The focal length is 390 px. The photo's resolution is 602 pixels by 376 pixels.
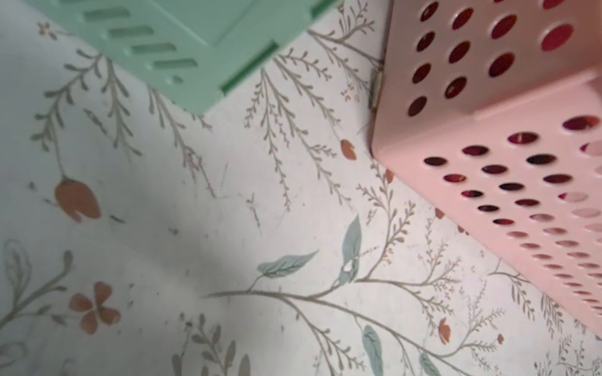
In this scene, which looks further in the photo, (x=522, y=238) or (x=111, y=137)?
(x=522, y=238)

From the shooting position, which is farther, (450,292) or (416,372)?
(450,292)

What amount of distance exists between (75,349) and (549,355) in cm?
29.5

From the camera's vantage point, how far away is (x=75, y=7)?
9.5 centimetres

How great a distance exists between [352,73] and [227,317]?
0.115m

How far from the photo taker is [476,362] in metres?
0.211

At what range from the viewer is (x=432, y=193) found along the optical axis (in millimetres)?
193

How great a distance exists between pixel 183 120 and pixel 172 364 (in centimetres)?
6.8

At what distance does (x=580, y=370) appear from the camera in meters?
0.306

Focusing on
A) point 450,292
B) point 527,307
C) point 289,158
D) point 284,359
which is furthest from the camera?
point 527,307

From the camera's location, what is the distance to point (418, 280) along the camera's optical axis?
18.9 centimetres

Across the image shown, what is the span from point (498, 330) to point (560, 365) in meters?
0.092

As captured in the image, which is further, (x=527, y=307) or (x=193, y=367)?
(x=527, y=307)

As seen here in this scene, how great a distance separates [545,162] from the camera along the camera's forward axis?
158 mm

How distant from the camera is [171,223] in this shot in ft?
0.359

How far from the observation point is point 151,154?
0.110m

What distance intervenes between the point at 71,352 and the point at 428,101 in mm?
144

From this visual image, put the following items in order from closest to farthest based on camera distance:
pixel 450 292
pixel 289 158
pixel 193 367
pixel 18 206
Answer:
pixel 18 206 → pixel 193 367 → pixel 289 158 → pixel 450 292

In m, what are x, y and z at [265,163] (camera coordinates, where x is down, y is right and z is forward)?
(-0.007, -0.013, 0.139)

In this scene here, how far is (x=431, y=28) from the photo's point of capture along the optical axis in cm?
18.0

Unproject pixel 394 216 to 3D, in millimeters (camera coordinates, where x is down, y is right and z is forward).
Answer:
(13, 40, 186)

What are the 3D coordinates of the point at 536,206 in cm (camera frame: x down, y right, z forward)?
(0.9, 9.6, 18.4)

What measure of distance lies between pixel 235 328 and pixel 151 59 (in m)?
0.076
